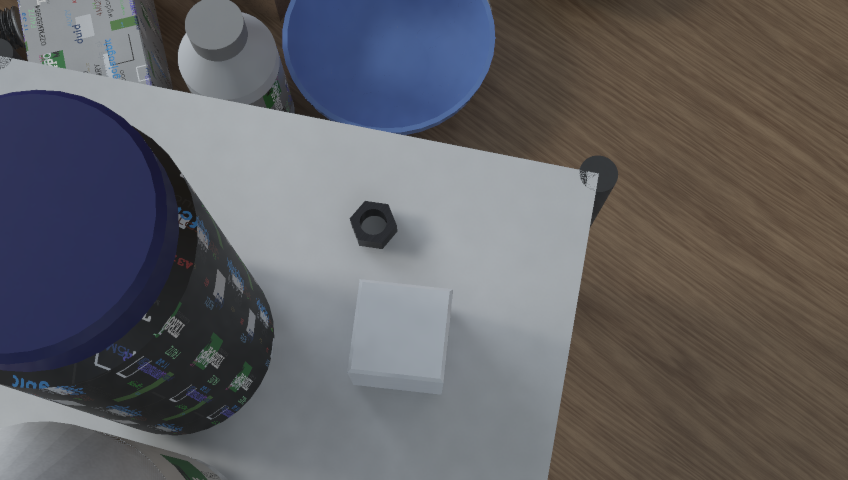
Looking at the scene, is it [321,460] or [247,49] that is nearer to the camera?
[321,460]

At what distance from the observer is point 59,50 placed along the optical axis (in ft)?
1.71

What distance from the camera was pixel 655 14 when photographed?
0.61 meters

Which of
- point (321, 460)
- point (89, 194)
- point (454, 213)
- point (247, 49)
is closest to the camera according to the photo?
point (89, 194)

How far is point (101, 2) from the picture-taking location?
0.53 metres

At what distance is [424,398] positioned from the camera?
0.35 meters

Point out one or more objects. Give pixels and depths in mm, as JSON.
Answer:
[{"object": "bottle", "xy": [232, 57], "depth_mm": 492}, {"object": "nut", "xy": [373, 211], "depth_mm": 368}]

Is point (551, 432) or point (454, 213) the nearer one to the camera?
point (551, 432)

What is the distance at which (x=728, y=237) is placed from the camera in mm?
568

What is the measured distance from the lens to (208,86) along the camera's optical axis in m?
0.50

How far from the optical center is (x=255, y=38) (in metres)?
0.50

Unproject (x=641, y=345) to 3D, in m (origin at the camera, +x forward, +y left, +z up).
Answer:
(0.549, -0.127, -0.061)

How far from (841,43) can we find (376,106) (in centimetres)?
30.1

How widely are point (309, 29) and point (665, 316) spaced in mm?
277

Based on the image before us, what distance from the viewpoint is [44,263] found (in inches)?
8.23

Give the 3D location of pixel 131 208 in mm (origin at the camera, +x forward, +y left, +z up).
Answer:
(213, 66, 7)

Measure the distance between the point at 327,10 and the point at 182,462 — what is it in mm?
368

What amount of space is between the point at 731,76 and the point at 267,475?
0.41 metres
